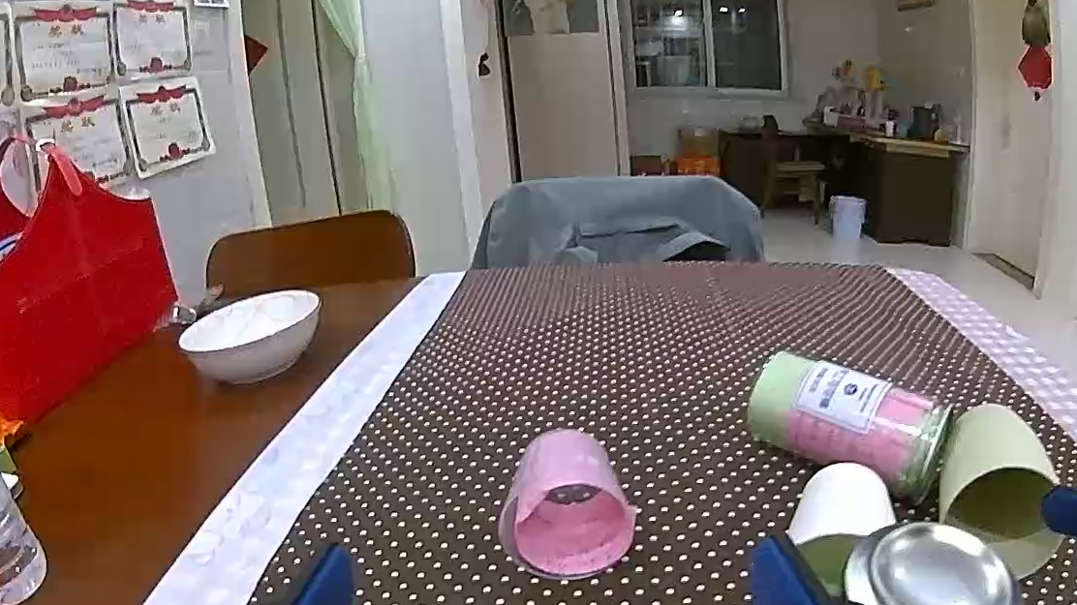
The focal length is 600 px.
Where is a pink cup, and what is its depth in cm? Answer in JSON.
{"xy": [566, 509], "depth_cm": 31.5}
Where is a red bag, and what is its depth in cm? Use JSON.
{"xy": [52, 308], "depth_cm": 58.6}
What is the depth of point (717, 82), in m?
4.45
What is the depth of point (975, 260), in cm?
310.6
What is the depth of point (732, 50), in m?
4.30
